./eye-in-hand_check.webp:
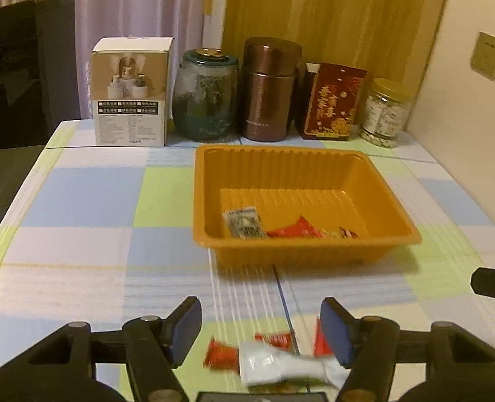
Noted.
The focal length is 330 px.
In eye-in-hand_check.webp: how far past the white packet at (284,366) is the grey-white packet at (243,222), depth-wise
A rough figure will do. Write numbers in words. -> fifteen centimetres
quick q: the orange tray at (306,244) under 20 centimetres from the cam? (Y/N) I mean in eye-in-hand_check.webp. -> N
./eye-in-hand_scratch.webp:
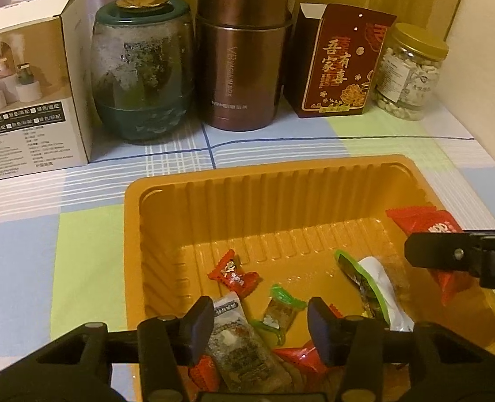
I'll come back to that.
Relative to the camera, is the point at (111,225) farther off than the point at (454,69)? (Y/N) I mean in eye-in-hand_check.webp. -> N
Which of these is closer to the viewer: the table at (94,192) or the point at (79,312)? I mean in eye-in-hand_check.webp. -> the point at (79,312)
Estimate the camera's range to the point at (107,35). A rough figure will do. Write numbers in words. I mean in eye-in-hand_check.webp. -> one hundred twenty-six centimetres
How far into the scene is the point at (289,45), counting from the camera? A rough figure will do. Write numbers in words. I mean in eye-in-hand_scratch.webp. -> forty centimetres
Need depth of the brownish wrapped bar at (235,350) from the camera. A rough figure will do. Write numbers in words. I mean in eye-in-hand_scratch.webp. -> twenty-one centimetres
